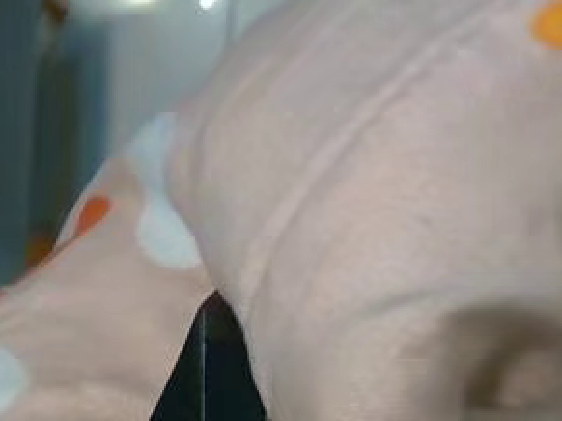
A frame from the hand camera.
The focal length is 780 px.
If I'm looking through this camera, how far away is the point at (x=338, y=130)? Round it.
=> About 8 cm
Camera distance of the point at (x=557, y=315)? Round it.
=> About 8 cm
need distance the point at (x=296, y=122) to the point at (x=501, y=37)
Round it.
=> About 2 cm
Could you estimate how far the point at (x=296, y=122) is from the camera? Round it.
=> About 8 cm
Give me the range from the camera to the point at (x=292, y=140). Round it.
=> About 8 cm
